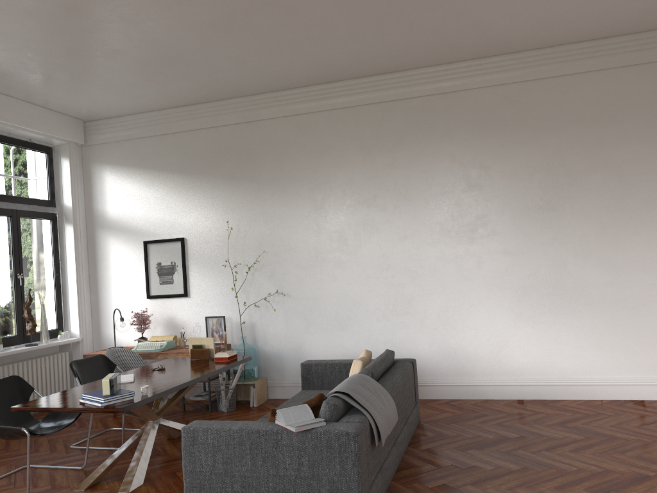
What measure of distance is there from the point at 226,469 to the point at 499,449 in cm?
245

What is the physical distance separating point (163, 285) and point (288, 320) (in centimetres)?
188

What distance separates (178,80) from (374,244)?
3.06m

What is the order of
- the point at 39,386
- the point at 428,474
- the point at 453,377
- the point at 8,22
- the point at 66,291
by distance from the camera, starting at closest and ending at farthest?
the point at 428,474 → the point at 8,22 → the point at 453,377 → the point at 39,386 → the point at 66,291

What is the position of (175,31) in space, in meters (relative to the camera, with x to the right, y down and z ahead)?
(-1.45, -2.16, 5.41)

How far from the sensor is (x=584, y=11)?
556 centimetres

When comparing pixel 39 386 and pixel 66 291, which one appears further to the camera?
pixel 66 291

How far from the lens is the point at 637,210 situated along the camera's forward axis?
622 centimetres

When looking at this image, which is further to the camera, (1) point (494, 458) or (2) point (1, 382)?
(2) point (1, 382)

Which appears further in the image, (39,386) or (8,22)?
(39,386)

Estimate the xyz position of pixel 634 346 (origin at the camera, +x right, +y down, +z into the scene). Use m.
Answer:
(3.35, 0.97, 6.24)

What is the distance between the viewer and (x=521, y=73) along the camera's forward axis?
6.53 metres

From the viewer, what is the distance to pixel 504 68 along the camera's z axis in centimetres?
659

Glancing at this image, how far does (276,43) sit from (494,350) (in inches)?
165

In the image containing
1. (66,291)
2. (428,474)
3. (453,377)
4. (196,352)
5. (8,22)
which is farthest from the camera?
(66,291)

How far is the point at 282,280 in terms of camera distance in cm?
741

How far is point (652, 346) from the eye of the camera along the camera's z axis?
619 cm

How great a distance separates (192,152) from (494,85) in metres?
4.00

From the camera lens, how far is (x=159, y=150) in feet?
26.0

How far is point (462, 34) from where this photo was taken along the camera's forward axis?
5.96 metres

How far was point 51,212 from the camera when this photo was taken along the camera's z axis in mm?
7998

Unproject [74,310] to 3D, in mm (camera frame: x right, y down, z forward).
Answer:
(-3592, 726, 8032)

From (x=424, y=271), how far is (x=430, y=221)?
2.02ft
